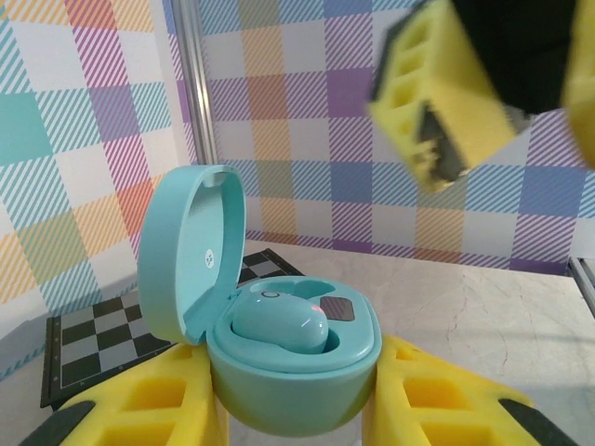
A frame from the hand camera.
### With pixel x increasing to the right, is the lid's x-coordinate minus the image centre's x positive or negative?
Negative

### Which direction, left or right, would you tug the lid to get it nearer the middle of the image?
Right

